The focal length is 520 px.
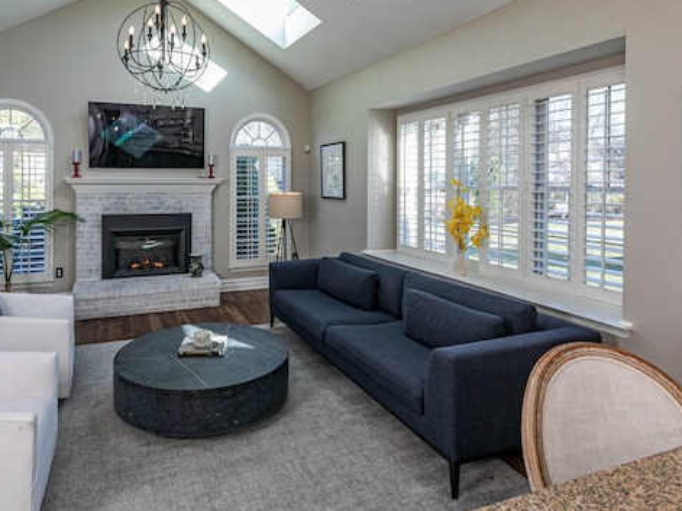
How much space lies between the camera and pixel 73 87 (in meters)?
5.91

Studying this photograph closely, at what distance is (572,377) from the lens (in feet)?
4.08

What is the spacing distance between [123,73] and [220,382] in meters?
4.84

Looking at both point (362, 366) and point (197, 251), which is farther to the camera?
point (197, 251)

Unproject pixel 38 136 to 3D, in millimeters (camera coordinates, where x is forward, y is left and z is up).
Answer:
(5814, 3603, 1413)

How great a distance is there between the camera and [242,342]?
366 centimetres

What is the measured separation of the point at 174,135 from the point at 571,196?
480cm

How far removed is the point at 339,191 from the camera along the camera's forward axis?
642 centimetres

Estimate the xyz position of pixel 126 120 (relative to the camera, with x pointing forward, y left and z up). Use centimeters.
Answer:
(616, 266, 167)

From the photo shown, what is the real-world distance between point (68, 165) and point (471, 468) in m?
5.54

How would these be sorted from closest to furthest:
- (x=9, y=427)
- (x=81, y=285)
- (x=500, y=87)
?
1. (x=9, y=427)
2. (x=500, y=87)
3. (x=81, y=285)

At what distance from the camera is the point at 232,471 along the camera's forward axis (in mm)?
2680

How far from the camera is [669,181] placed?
282 centimetres

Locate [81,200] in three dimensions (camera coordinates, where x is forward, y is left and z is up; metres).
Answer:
(6.00, 3.15, 0.67)

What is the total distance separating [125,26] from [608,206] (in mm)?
5756

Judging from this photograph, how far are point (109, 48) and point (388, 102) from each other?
11.6 feet

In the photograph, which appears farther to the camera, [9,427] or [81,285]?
[81,285]

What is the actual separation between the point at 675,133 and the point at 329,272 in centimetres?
295

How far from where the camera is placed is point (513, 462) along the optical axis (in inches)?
114

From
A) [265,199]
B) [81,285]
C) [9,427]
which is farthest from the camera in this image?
[265,199]

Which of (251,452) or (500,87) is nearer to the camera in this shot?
(251,452)

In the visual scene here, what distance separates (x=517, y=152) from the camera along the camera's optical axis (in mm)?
4137

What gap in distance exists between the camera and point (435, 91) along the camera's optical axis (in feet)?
15.2
